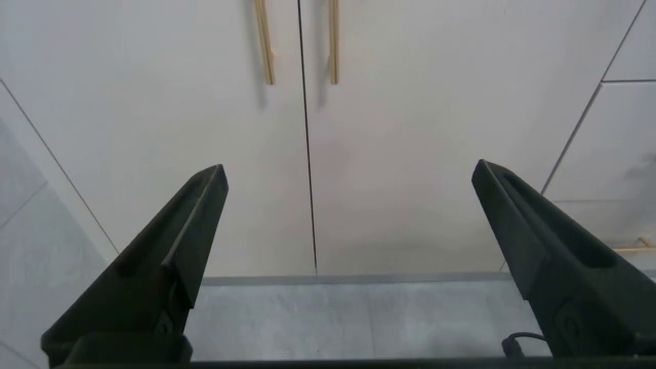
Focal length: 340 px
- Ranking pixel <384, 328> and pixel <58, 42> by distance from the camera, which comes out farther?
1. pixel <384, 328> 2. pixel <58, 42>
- 1
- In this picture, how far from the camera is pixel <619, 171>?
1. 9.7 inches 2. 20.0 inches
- 2
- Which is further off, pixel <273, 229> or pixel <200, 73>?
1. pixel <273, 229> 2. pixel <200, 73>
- 1
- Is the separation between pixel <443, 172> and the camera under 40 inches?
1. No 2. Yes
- 2
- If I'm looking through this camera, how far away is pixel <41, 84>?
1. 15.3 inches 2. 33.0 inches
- 1
